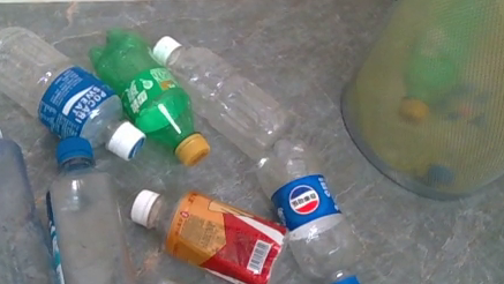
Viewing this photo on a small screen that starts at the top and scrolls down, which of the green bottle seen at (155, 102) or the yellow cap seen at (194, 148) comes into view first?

the green bottle

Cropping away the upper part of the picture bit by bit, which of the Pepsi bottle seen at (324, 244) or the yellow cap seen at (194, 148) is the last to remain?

the Pepsi bottle

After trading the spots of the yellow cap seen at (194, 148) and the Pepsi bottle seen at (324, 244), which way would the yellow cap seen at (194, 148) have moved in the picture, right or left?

right

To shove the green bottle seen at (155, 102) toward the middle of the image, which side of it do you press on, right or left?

left

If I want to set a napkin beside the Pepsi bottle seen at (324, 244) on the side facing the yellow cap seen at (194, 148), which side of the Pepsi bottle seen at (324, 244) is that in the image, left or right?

left

